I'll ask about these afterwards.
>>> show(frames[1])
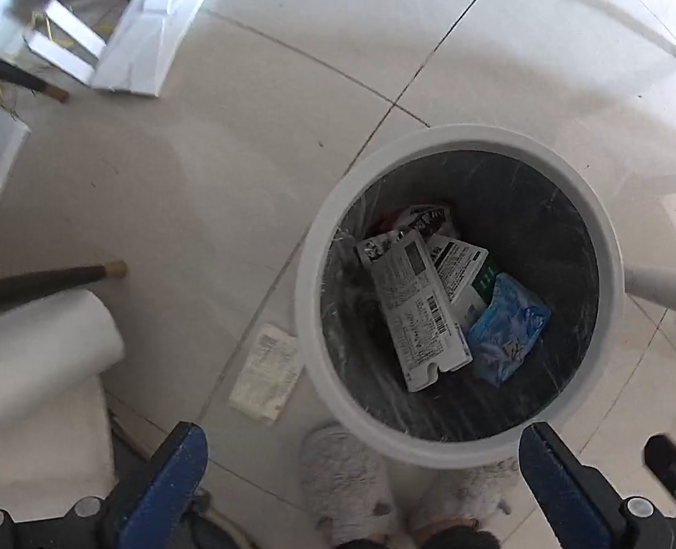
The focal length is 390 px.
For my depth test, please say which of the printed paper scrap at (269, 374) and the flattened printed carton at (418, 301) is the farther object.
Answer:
printed paper scrap
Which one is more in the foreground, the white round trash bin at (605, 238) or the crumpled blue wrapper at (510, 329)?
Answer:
white round trash bin
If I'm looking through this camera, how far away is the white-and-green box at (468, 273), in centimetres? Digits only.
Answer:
35.8
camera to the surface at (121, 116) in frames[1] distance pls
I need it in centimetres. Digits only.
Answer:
50.0
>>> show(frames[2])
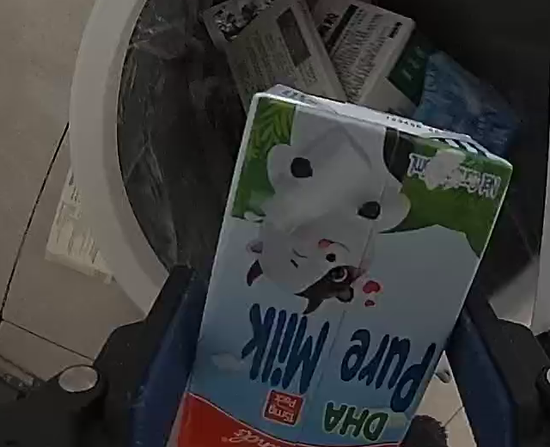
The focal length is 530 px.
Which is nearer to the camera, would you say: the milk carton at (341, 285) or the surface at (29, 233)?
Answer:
milk carton at (341, 285)
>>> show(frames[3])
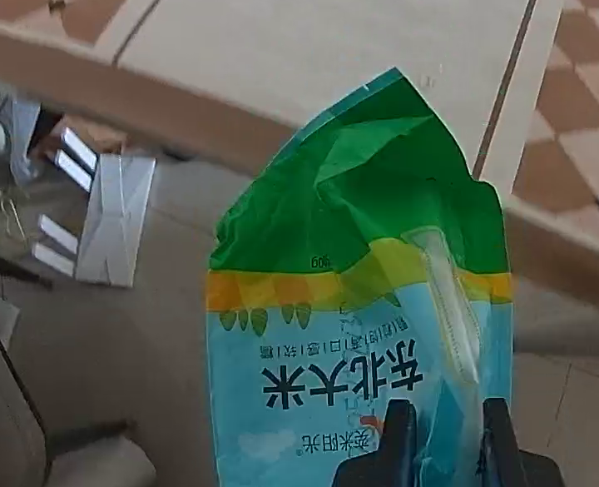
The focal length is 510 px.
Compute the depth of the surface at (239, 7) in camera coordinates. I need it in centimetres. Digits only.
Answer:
29.4
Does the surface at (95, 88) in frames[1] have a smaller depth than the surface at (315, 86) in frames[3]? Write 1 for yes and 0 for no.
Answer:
0
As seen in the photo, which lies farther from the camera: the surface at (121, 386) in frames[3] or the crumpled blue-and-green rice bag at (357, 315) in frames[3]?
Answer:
surface at (121, 386) in frames[3]
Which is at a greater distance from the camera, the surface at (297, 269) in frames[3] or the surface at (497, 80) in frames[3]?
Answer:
surface at (497, 80) in frames[3]
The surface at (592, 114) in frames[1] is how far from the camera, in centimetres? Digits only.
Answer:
49.2
